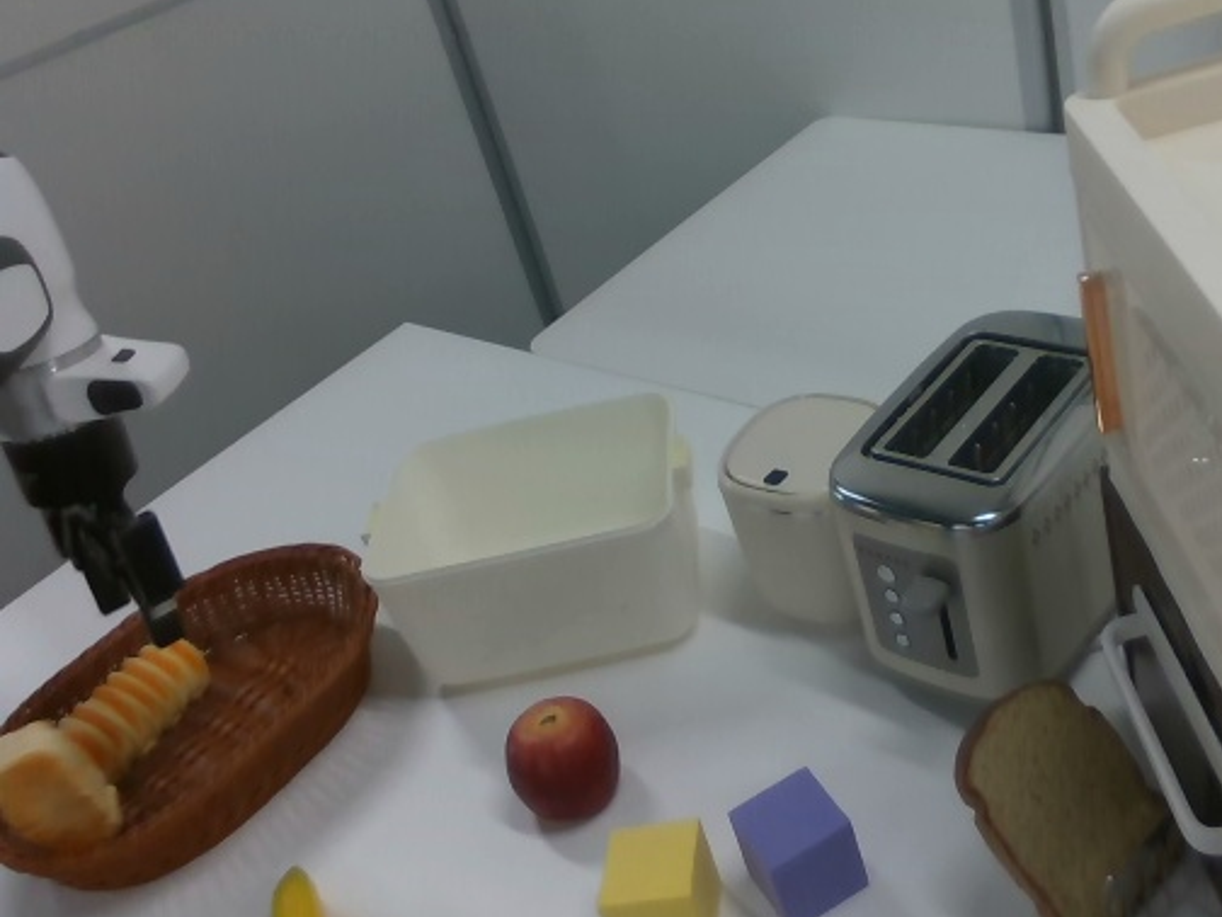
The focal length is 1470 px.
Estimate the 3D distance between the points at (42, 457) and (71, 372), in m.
0.064
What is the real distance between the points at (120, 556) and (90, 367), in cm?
14.2
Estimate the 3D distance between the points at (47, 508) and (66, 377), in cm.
9.9
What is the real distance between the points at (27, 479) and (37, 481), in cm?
0.8
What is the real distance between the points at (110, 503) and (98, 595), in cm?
12.3
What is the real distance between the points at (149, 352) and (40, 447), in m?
0.092
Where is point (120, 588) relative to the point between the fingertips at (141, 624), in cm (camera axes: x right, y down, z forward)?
-2.8, -2.3, 2.7
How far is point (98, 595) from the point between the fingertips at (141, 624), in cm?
4.6
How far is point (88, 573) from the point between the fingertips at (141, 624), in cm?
5.6
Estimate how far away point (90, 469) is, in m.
0.977
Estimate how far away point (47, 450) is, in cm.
96.3
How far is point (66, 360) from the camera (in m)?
0.947
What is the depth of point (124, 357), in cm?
97.2
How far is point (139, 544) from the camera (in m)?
0.976
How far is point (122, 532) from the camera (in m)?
0.970
